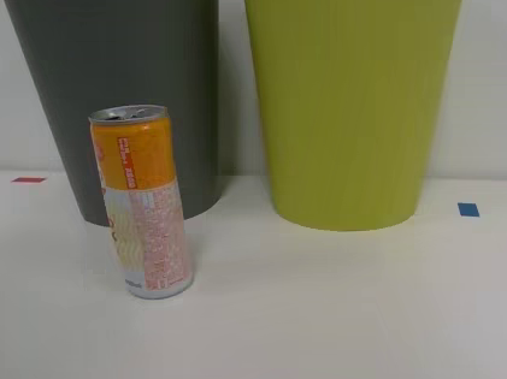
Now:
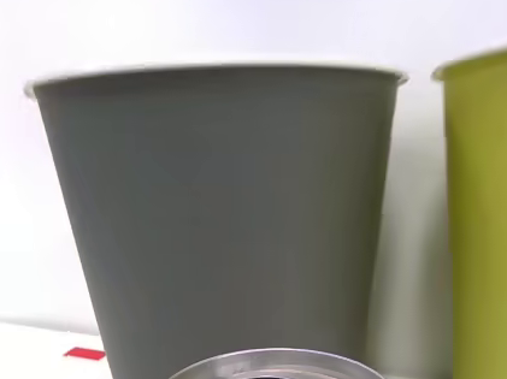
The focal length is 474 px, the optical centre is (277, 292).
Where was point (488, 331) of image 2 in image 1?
[269, 112]
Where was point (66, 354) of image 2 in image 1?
[14, 181]
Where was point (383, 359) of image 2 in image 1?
[241, 165]
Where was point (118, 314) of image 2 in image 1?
[65, 113]
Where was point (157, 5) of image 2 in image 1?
out of view
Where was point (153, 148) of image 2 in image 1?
[77, 6]
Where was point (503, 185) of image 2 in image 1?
[262, 28]
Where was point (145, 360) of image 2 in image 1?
[84, 141]
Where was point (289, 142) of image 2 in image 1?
[151, 4]
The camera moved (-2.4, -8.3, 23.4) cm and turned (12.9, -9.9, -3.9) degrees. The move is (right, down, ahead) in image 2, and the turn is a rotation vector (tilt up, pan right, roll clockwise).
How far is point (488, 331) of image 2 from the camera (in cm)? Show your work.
Same point in image 1: (269, 112)
Lens distortion: small
With the camera's turn undone = (269, 112) rotated by (-12.9, 9.9, 3.9) degrees = (358, 227)
Disparity in x = 358 - 488 = -130 px
Pixels from centre = 358 - 277 = 81 px
Depth = (focal length * move right - pixels from centre * move ahead) / disparity = (474 * (-2.4) - 81 * 23.4) / (-130) = (-1137.6 - 1895.4) / (-130) = -3033 / (-130) = 23.3 cm
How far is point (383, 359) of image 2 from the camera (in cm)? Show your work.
Same point in image 1: (241, 165)
Lens distortion: small
With the camera's turn undone = (241, 165) rotated by (-12.9, 9.9, 3.9) degrees = (328, 275)
Disparity in y = 275 - 359 = -84 px
Pixels from centre = 275 - 292 = -17 px
Depth = (focal length * move down - pixels from centre * move ahead) / disparity = (474 * (-8.3) - (-17) * 23.4) / (-84) = (-3934.2 - (-397.8)) / (-84) = -3536.4 / (-84) = 42.1 cm
